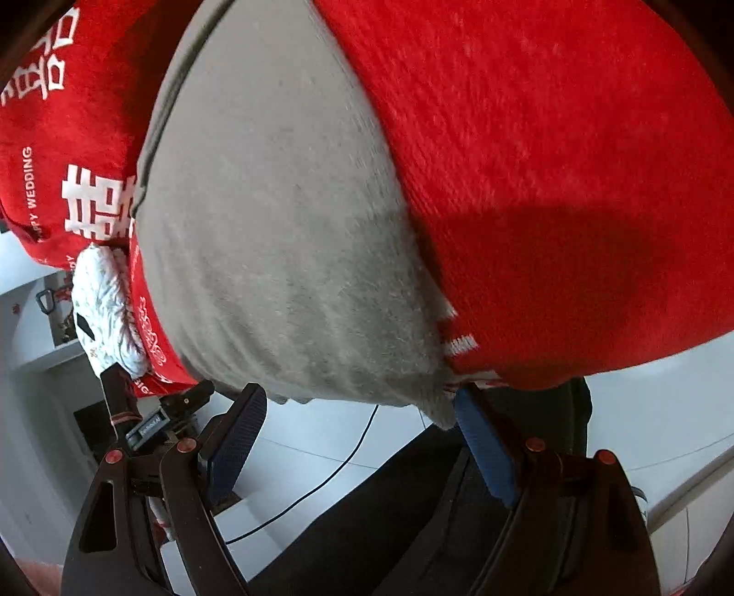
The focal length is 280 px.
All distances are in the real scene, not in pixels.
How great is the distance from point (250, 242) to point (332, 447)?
1426mm

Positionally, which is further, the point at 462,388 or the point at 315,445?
the point at 315,445

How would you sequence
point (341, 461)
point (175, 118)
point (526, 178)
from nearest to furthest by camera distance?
point (526, 178) < point (175, 118) < point (341, 461)

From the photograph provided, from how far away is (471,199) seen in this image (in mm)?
71

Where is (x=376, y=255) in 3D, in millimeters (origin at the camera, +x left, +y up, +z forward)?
(-5, 18, 89)

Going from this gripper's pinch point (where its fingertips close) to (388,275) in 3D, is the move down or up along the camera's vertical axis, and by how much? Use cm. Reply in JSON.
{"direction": "up", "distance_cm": 4.8}

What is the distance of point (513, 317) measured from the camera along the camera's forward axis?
84 millimetres

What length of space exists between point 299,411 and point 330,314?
1.444 metres

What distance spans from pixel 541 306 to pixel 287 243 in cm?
9.6

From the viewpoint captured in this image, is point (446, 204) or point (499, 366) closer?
point (446, 204)

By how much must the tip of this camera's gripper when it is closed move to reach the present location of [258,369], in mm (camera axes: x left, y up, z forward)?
(70, -3, 51)

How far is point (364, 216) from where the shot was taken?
0.279 ft

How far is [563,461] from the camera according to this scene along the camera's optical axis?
0.063 meters

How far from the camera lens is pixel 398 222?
0.080 metres

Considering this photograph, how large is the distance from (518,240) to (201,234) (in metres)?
0.169

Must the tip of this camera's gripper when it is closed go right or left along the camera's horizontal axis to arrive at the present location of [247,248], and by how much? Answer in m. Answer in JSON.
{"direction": "left", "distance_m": 0.056}

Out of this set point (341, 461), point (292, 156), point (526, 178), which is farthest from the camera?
point (341, 461)

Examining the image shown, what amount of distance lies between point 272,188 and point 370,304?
0.062 m

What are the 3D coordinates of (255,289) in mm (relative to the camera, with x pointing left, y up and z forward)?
(54, 11, 136)

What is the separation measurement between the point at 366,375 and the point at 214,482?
7.6 cm

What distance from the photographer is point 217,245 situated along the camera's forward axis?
14.4 cm

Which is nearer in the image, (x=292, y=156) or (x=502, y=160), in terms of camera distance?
(x=502, y=160)

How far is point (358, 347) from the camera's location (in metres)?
0.113

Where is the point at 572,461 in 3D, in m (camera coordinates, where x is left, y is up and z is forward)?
(-0.067, -0.048, 0.062)

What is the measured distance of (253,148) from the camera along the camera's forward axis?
103 mm

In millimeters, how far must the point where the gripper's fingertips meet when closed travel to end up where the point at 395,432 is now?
1077

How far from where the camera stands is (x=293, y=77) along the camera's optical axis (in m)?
0.078
